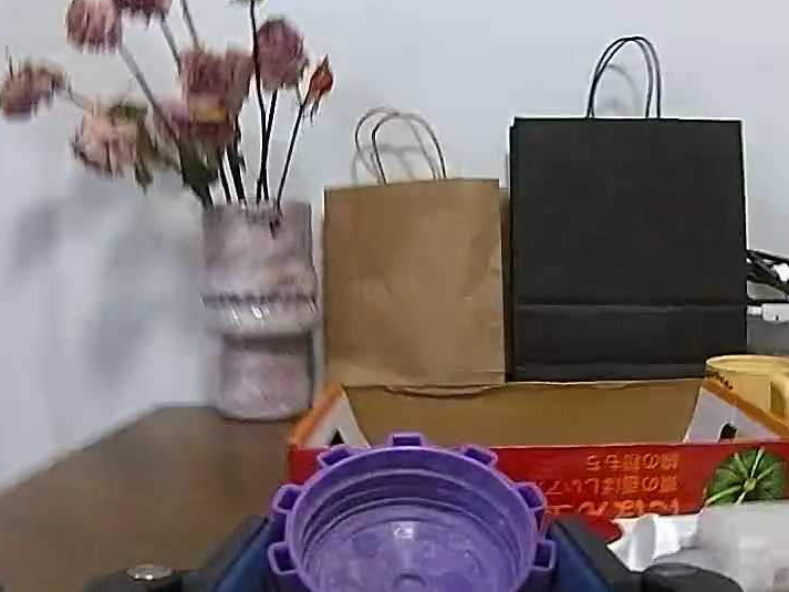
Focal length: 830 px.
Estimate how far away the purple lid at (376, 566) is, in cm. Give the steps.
True size ~ 4.7 cm
Edges: (276, 588), (539, 531)
Apparent size = sqrt((539 - 276)**2 + (588 - 531)**2) = 269 px
Depth = focal length * true size / apparent size = 830 * 4.7 / 269 = 14.5 cm
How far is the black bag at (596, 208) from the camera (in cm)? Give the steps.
True size ~ 25.2 cm
Edges: (510, 208), (744, 208)
Apparent size = 744 - 510 = 234 px
Depth = focal length * true size / apparent size = 830 * 25.2 / 234 = 89.4 cm
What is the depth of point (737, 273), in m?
0.831
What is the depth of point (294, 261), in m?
0.895
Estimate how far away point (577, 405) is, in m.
0.722
